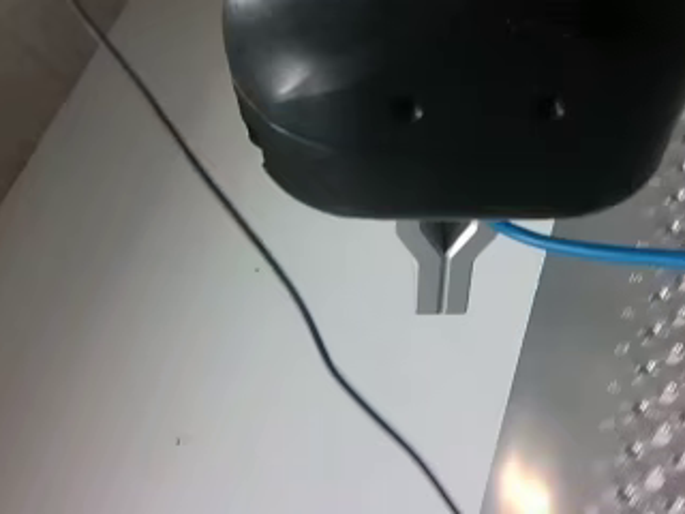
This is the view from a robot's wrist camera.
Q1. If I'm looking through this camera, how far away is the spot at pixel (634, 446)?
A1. 28.2 cm

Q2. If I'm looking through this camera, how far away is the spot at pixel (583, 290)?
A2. 33.3 cm

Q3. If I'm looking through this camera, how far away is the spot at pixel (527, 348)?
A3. 33.1 cm

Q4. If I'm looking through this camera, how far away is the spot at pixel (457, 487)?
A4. 31.9 cm

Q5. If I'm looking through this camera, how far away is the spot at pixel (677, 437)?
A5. 27.5 cm

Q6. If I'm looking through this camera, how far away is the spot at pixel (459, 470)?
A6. 32.3 cm

